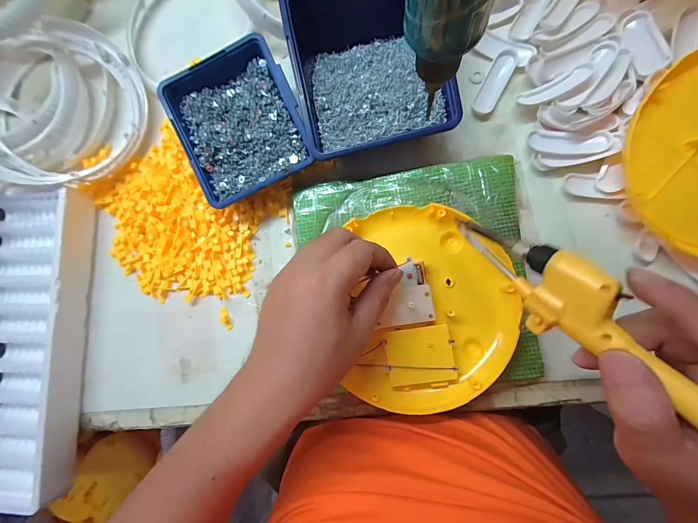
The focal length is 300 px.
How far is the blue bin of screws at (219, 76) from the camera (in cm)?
31.7
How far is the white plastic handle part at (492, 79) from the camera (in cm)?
31.7
